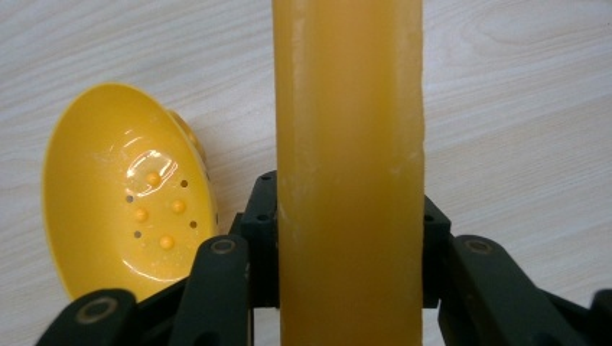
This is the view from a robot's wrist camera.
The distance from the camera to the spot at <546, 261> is 0.210 meters.
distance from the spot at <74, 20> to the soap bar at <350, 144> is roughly 0.234 meters
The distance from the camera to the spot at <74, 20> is 0.204 meters.
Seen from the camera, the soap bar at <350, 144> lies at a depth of 0.062 meters.
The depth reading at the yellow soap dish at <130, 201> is 0.179 meters.
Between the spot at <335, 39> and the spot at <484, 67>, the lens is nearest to the spot at <335, 39>.
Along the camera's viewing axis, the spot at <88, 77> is 0.203 meters out.
